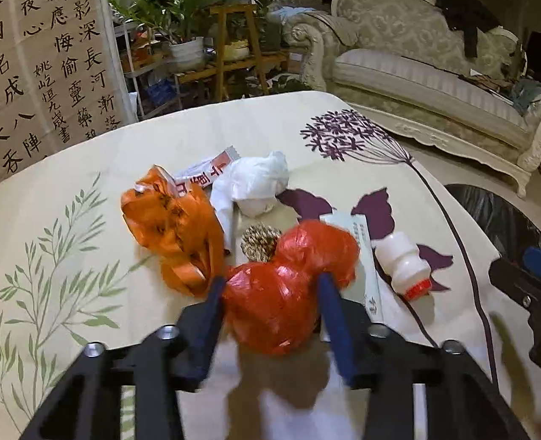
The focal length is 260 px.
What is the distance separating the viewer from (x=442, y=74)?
1.090 m

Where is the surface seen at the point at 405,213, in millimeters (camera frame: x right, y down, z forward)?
(106, -5, 186)

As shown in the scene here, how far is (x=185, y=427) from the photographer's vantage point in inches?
3.71

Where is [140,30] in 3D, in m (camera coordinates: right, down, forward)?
(-0.770, -1.118, 1.090)

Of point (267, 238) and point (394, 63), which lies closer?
point (267, 238)

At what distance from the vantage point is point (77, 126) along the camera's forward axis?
682 mm

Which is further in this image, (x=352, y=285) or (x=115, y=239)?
(x=115, y=239)

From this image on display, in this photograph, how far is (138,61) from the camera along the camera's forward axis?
37.95 inches

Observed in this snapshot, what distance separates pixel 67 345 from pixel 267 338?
0.137 metres

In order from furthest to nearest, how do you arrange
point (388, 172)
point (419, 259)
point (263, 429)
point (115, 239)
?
1. point (388, 172)
2. point (115, 239)
3. point (419, 259)
4. point (263, 429)

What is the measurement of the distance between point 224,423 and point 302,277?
0.084m

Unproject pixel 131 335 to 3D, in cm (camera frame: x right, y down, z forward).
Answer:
(-8.3, 6.9, 12.8)

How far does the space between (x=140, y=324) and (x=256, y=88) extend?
130.7cm

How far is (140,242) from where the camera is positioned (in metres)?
0.138

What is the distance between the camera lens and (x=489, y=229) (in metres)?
0.315

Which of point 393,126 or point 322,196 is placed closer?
point 322,196

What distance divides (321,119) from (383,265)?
20.7 centimetres

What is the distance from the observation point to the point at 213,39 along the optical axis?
38.85 inches

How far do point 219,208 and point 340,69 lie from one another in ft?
4.758

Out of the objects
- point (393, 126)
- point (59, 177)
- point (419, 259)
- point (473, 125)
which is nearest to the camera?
point (419, 259)

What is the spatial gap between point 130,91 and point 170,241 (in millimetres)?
1204

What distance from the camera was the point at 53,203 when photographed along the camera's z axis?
213mm

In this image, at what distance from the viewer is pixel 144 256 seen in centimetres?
16.8
